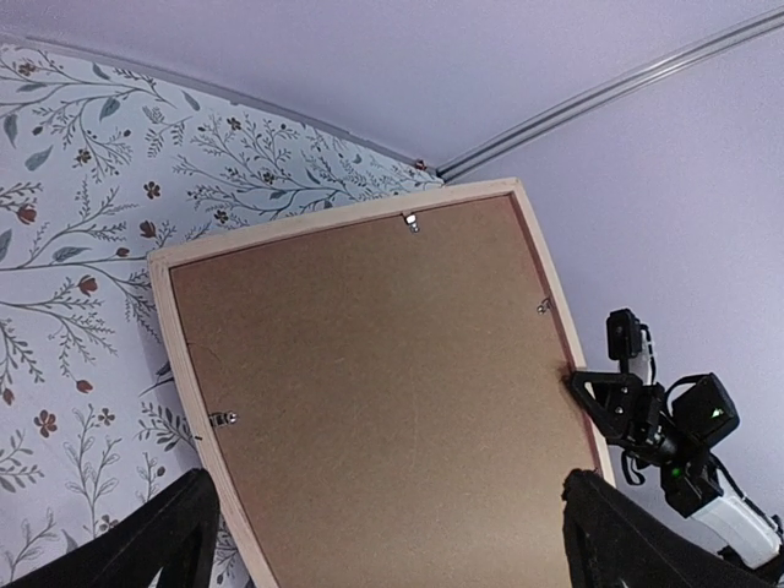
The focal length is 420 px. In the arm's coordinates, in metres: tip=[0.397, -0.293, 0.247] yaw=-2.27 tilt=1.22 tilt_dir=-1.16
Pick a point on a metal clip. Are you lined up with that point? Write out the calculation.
Metal clip: at (218, 419)
Going straight down, the gripper lands at: (117, 481)
Gap right in the picture ~ 0.047 m
Gap up in the picture ~ 0.054 m
Picture right, in the arm's axes = (cos(yaw), sin(yaw)) = (cos(-2.27), sin(-2.27)) = (-0.644, -0.765)
Picture up, in the arm's axes = (-sin(yaw), cos(yaw)) = (0.765, -0.644)
Move = gap right * picture right + gap up * picture up = 0.047 * (-0.644, -0.765) + 0.054 * (0.765, -0.644) = (0.011, -0.071) m
Goal = tip + move = (0.397, -0.293) + (0.011, -0.071) = (0.408, -0.364) m
Length of the move = sqrt(0.011**2 + (-0.071)**2) = 0.072 m
Lined up (within 0.02 m)? 0.072 >= 0.02, so no
